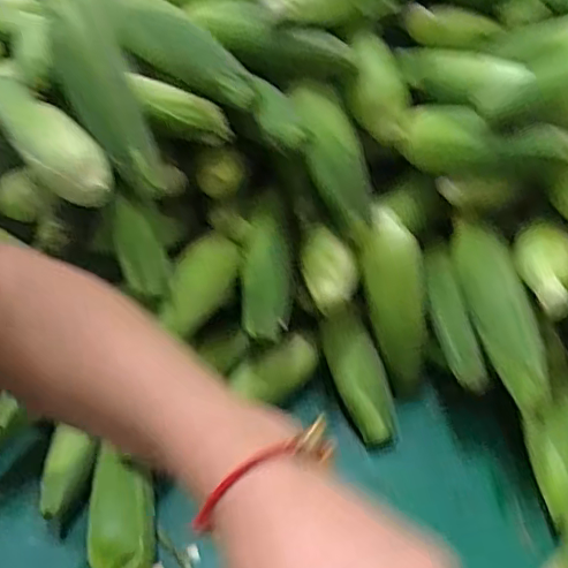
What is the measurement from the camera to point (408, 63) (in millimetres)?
717

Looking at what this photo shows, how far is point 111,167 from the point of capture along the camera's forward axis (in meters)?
0.647

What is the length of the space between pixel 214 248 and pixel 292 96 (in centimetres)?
19.4

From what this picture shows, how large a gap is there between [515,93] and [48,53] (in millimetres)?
473

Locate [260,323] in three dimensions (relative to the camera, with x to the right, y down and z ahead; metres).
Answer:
(-0.026, 0.044, 0.722)

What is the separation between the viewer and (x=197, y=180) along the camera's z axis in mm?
728

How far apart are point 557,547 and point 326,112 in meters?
0.515

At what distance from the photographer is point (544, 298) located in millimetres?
611

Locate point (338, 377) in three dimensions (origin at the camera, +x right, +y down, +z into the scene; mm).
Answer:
(65, 112, 772)

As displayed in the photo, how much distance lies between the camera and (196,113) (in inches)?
26.82

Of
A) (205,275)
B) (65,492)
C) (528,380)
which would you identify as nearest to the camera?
(528,380)

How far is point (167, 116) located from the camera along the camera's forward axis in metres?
0.690

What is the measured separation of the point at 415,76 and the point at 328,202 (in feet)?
0.548

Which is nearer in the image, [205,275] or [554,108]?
[554,108]

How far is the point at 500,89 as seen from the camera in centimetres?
65.3

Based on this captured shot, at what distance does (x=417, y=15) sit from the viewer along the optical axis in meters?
0.730

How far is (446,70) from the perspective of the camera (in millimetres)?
696

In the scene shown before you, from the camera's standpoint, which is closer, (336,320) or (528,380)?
(528,380)

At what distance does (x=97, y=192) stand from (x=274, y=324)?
0.235m

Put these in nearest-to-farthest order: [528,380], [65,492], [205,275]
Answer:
1. [528,380]
2. [65,492]
3. [205,275]

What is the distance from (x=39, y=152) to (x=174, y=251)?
0.586 feet

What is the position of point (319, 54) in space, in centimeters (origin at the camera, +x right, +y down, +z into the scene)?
(3.9, -24.9, 70.0)

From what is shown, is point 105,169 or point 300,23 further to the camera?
point 300,23
